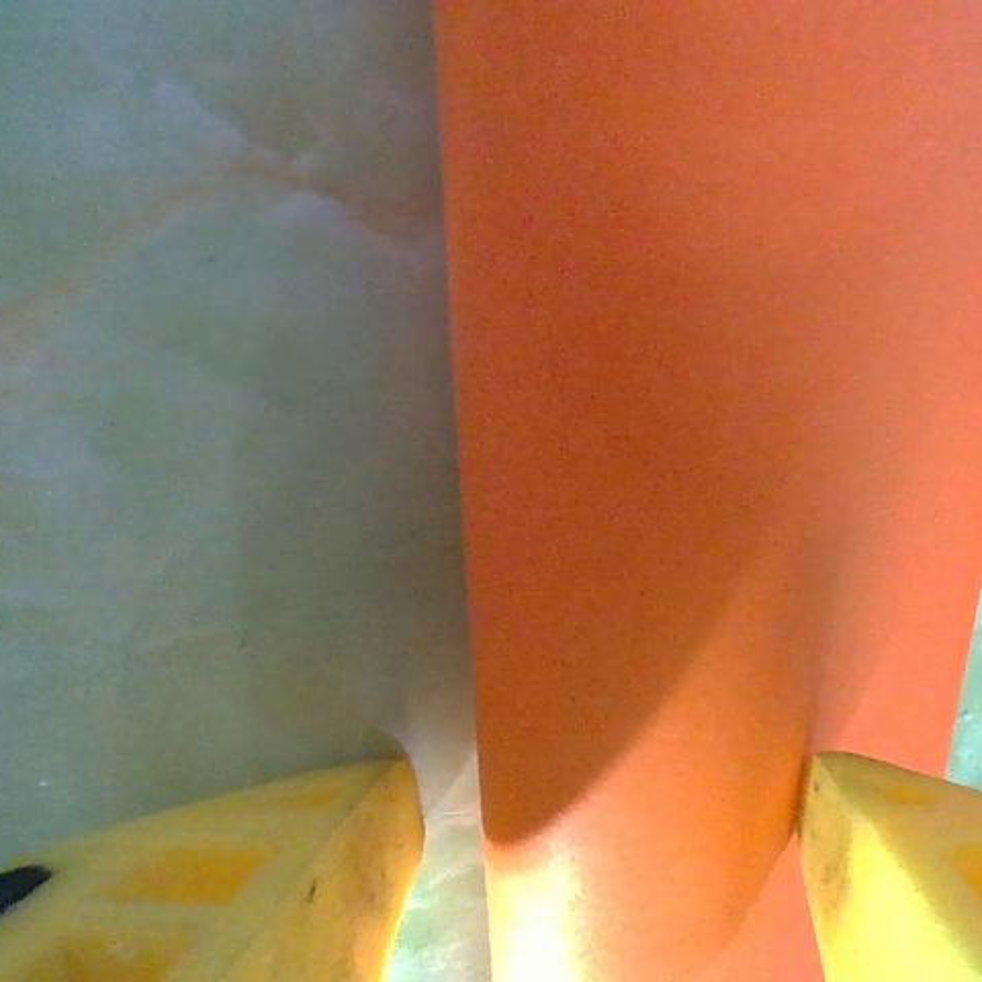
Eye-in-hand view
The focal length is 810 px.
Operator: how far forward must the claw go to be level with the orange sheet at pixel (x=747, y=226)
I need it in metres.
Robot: 0.016 m
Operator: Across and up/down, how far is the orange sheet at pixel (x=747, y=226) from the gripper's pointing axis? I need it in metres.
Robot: 0.014 m right; 0.056 m up
